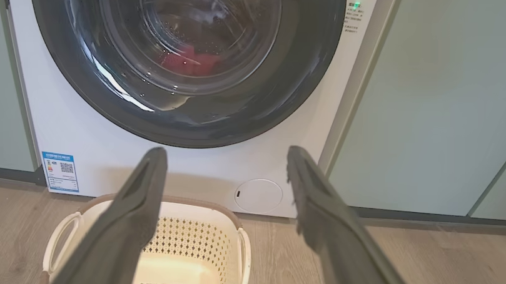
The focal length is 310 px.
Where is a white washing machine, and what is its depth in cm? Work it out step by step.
Position in the image: (191, 5)
Edge pixels: (19, 60), (354, 60)
Apparent size = 354 - 19 = 335 px
Actual size ≈ 60.3 cm
Depth = focal length * actual size / apparent size = 310 * 60.3 / 335 = 55.8 cm
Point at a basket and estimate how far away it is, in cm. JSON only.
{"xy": [194, 263], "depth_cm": 63.0}
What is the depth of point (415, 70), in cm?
56.3
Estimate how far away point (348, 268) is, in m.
0.064
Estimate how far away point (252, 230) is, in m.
0.744
